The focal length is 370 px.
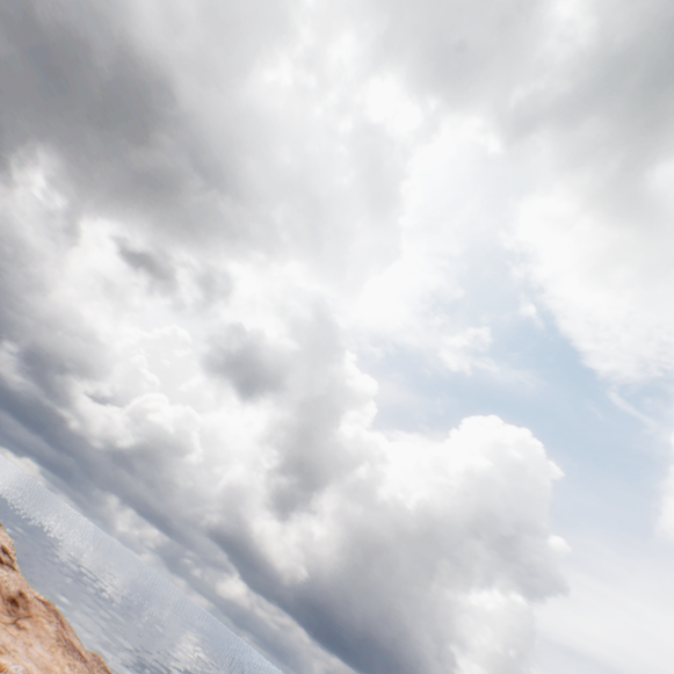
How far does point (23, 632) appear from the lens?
3594cm

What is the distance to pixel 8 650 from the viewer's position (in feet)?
104

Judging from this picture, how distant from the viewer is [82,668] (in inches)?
1536

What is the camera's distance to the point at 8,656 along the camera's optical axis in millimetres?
31117

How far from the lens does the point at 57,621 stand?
4078 cm

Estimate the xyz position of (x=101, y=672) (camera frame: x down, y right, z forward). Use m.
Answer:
(37.20, -26.40, 42.28)

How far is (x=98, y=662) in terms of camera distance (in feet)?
142

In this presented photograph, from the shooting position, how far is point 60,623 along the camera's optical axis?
41053mm

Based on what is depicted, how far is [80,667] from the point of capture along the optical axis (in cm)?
3880

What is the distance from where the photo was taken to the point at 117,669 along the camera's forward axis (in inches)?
3093
